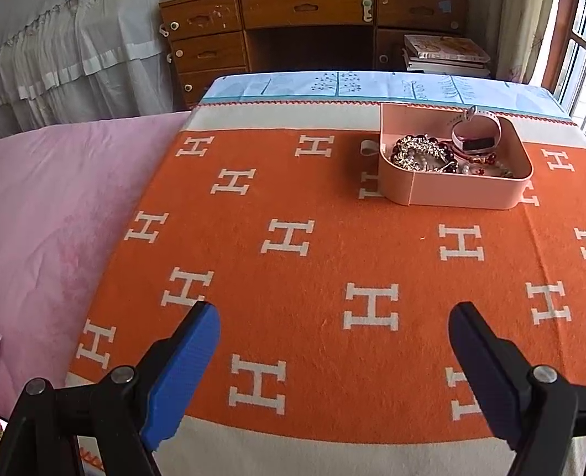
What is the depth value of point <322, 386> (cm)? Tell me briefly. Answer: Maybe 24.9 cm.
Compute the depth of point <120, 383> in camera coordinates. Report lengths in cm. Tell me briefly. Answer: It's about 7.6 cm away.
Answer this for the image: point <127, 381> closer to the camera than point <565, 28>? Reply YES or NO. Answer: YES
